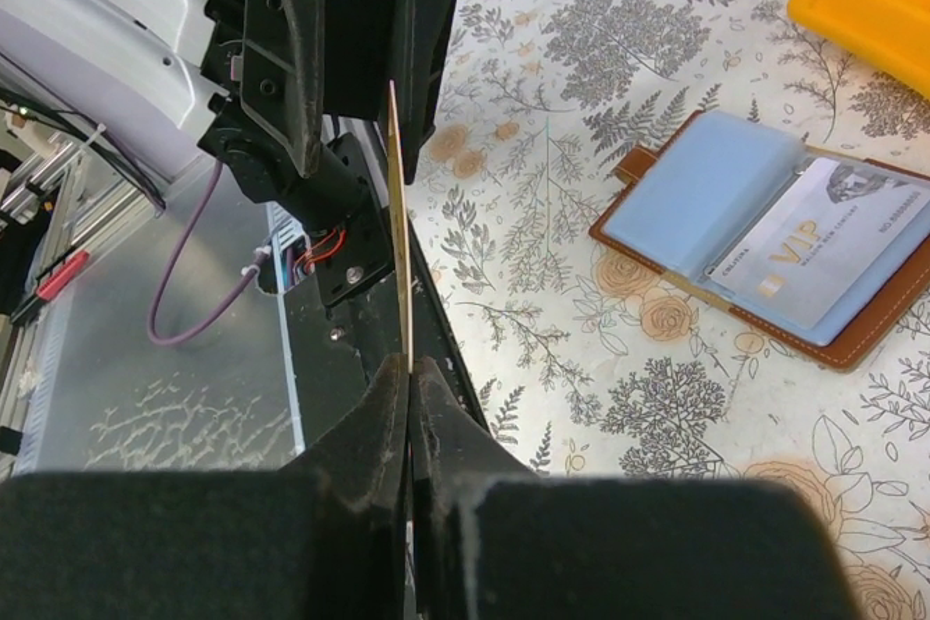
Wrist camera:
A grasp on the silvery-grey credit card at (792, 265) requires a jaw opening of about 5.4cm.
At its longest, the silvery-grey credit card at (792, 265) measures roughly 8.6cm.
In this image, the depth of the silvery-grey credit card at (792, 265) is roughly 28.6cm.
